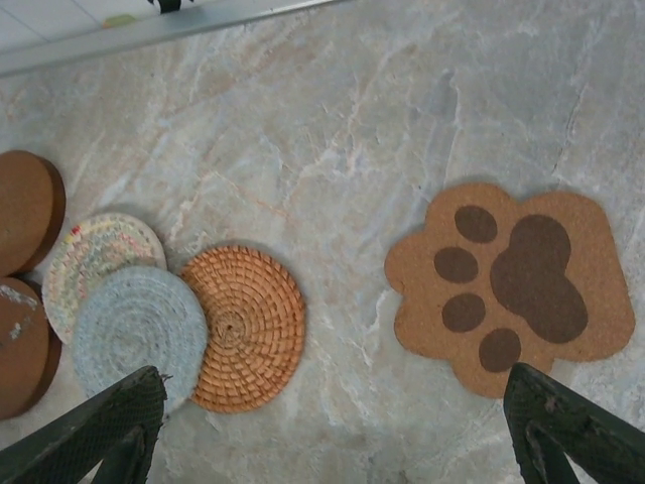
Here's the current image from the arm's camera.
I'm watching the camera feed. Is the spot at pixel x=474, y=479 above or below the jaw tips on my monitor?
Below.
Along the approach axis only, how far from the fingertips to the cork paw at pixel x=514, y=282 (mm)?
113 mm.
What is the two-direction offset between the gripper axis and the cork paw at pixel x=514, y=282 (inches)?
3.9 in right; 1.6 in down.
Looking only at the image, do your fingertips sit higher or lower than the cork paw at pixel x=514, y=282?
Lower.
